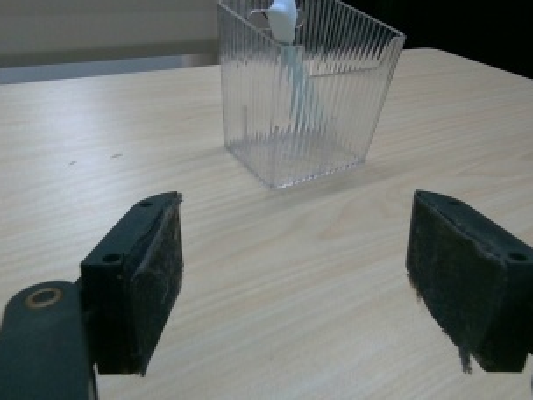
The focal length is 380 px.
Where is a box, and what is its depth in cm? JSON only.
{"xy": [305, 88], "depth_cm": 24.5}
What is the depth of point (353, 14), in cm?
30.4
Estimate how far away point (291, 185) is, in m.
0.290
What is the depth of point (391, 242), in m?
0.244
